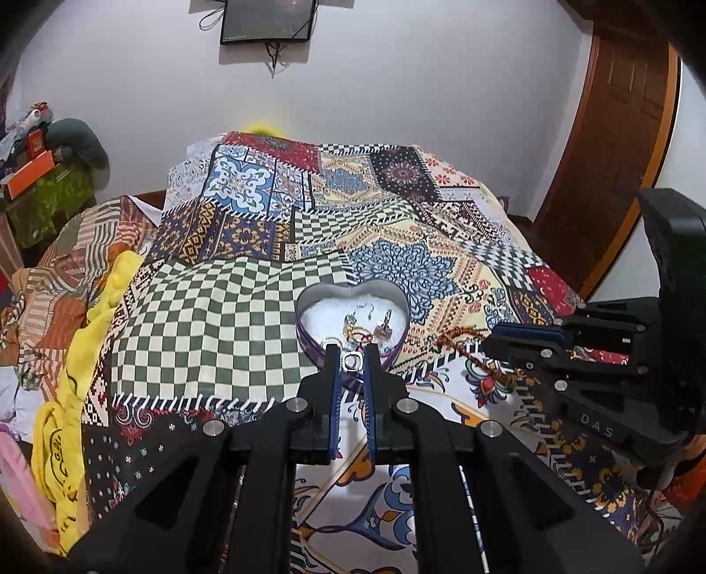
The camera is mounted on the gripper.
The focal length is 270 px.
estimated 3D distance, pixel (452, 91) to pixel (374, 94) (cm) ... 45
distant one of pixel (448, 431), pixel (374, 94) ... pixel (374, 94)
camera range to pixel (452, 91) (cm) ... 113
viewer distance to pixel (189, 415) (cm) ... 17
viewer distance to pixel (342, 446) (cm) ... 17
